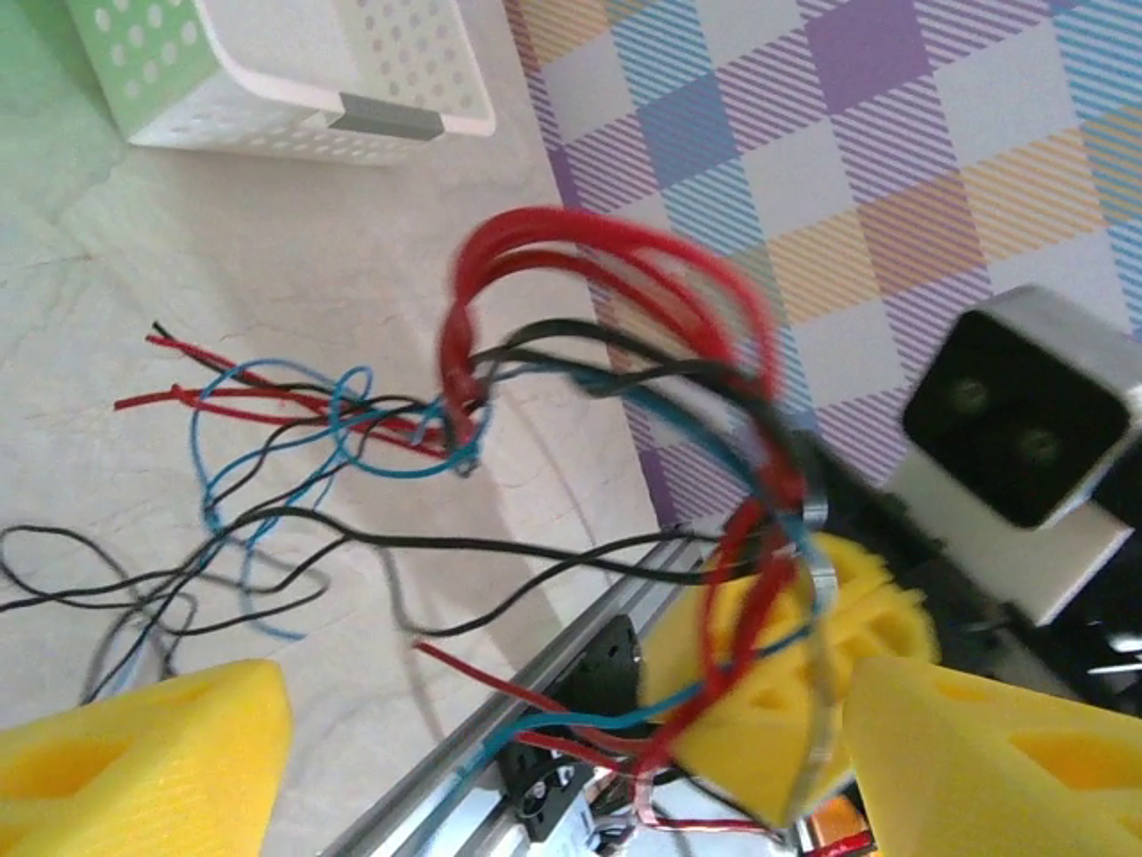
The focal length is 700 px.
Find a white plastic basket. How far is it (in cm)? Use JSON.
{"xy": [232, 72], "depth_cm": 26.9}
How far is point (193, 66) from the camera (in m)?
0.275
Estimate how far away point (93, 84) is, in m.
0.307
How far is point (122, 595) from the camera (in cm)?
27.0
